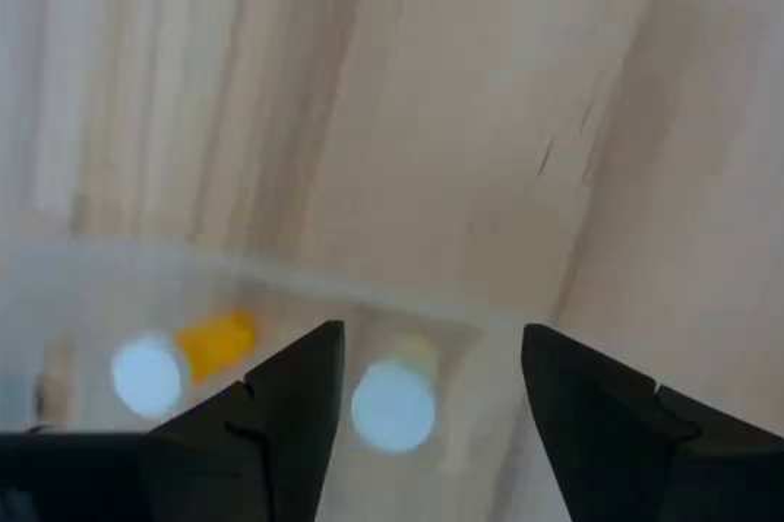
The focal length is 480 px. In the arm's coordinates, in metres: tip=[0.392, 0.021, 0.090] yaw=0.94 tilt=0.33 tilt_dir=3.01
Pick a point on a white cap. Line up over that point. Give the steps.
White cap: at (392, 396)
Going straight down, the gripper lands at: (459, 299)
Error right in the picture ≈ -0.017 m
Error up in the picture ≈ -0.021 m
Picture right, in the arm's axes = (cos(yaw), sin(yaw)) = (cos(0.94), sin(0.94)) = (0.590, 0.808)
Picture up, in the arm's axes = (-sin(yaw), cos(yaw)) = (-0.808, 0.590)
Move = error right × picture right + error up × picture up = -0.017 × (0.590, 0.808) + (-0.021) × (-0.808, 0.590) = (0.007, -0.026) m
Goal = tip + move = (0.392, 0.021) + (0.007, -0.026) = (0.399, -0.005) m
Distance to move = √(0.007² + (-0.026)²) = 0.027 m
Lined up to begin with (within 0.02 m)? 0.027 ≥ 0.02, so no
